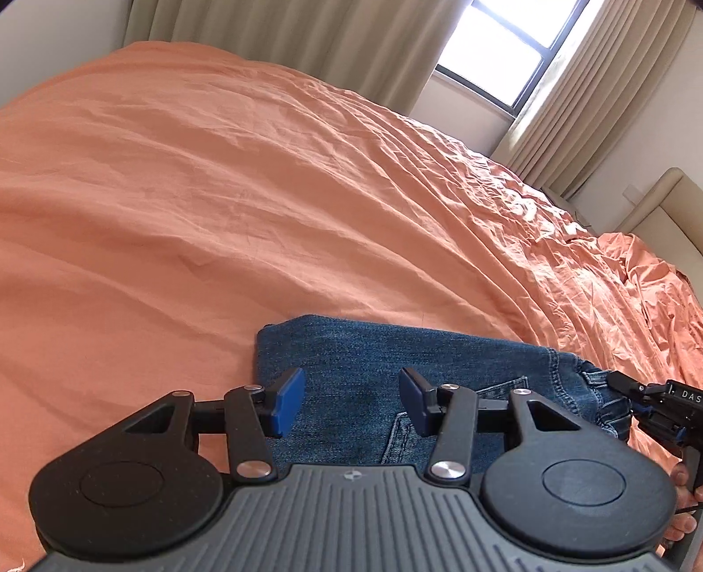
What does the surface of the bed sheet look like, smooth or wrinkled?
Wrinkled, with many creases
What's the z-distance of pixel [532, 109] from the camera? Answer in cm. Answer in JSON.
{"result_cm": 127.9}
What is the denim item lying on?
The bed
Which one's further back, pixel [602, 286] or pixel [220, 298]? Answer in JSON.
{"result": "pixel [602, 286]"}
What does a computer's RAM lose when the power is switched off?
Its stored data
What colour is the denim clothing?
The denim clothing is dark blue.
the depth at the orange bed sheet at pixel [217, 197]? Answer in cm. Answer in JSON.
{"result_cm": 28.6}
